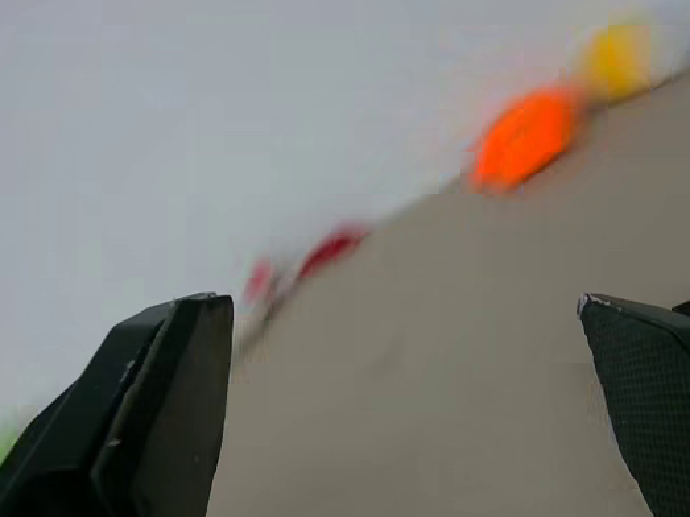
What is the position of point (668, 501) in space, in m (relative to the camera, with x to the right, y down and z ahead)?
(0.047, 0.035, 0.073)

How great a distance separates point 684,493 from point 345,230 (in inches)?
19.70

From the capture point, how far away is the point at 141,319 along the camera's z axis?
78 mm

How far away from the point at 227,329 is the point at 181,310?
0.020 m

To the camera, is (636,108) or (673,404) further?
(636,108)

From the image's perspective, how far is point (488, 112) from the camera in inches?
19.07

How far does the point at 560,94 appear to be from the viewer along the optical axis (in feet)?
1.468

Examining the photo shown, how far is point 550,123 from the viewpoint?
42.5cm

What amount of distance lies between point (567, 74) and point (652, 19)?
0.075 meters

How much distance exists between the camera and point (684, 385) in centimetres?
6.9

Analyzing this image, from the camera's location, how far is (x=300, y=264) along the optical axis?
1.922ft

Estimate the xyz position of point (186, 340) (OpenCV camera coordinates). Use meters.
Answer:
(-0.023, 0.012, 0.074)

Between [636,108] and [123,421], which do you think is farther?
[636,108]

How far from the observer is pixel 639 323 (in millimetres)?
81

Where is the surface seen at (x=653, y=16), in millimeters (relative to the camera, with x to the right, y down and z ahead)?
(257, -202, 421)

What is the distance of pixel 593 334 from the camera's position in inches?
3.88

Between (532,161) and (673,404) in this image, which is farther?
(532,161)

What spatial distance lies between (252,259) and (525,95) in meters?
0.330

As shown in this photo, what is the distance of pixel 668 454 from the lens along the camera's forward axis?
7.3 cm

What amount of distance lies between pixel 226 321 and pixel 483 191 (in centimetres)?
38.3

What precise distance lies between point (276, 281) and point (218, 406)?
0.508m
